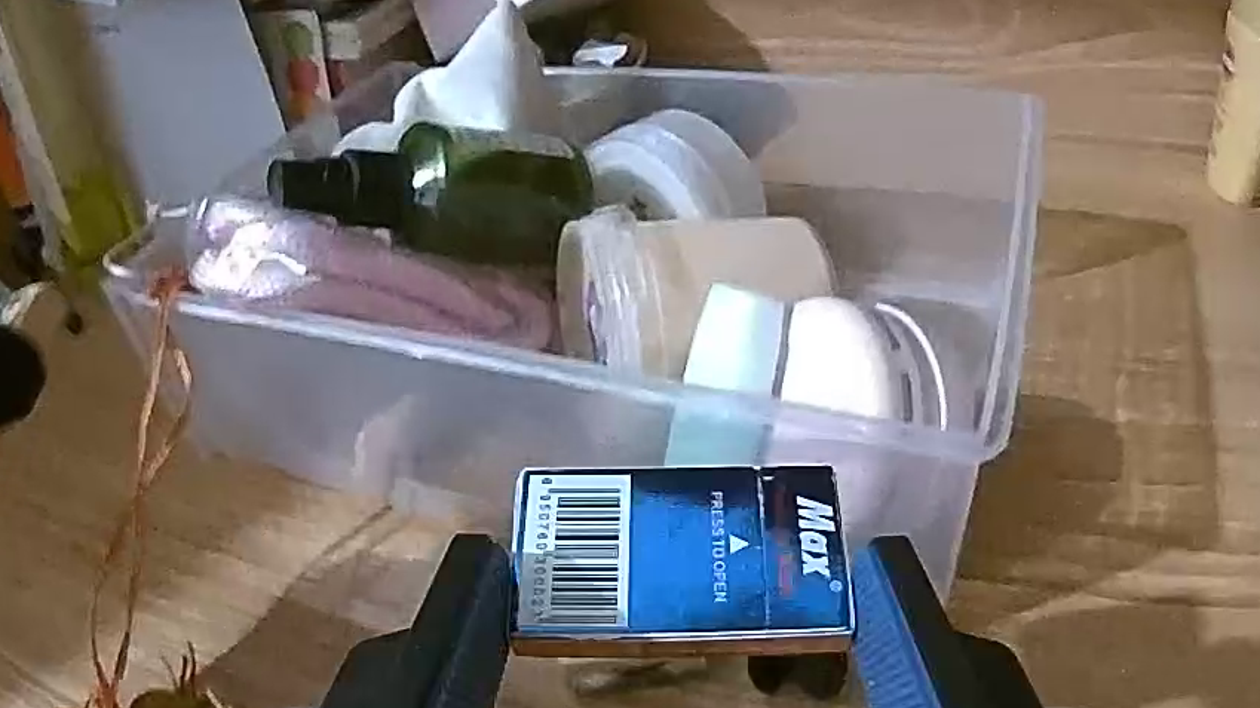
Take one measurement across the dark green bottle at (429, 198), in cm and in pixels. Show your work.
True span: about 3.5 cm
Edges: (423, 251), (438, 125)
Span in the image = sqrt((438 - 423)^2 + (251 - 125)^2) = 127 px
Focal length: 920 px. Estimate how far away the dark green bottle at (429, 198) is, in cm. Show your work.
Depth = focal length * true span / span in the image = 920 * 3.5 / 127 = 25.4 cm
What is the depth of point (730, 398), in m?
0.177
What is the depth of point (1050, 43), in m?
0.371
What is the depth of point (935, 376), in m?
0.197
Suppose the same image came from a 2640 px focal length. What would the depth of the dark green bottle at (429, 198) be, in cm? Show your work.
Depth = focal length * true span / span in the image = 2640 * 3.5 / 127 = 72.8 cm
